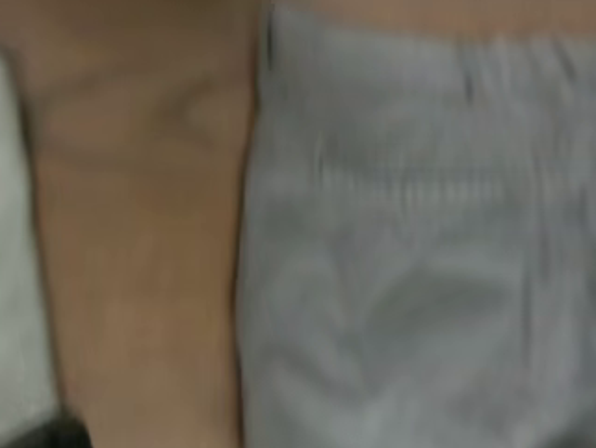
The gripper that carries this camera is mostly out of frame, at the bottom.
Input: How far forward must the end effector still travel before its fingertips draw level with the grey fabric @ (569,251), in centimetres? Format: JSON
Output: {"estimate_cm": 29.7}
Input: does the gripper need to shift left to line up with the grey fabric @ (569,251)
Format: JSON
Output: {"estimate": false}
